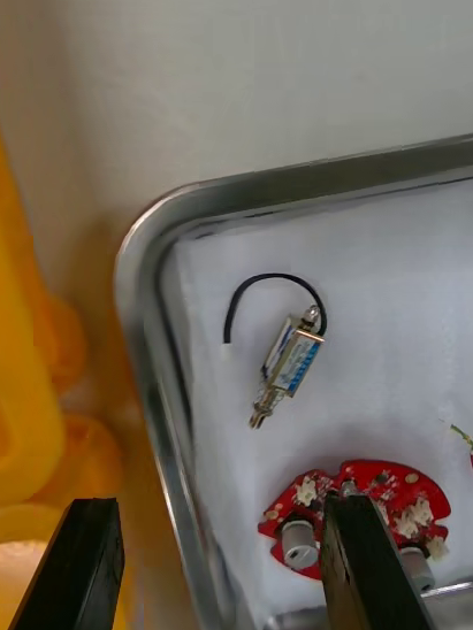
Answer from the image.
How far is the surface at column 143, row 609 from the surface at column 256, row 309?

About 0.179 m.

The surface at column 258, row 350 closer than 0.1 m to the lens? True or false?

False.

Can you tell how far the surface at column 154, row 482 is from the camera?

About 0.222 m.

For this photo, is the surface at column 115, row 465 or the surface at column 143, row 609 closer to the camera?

The surface at column 115, row 465.

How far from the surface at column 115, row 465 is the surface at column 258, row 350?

About 0.085 m.

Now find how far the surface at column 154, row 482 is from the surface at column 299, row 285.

About 0.119 m.

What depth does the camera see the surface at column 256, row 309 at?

About 0.196 m.

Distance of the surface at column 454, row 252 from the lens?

About 0.198 m.

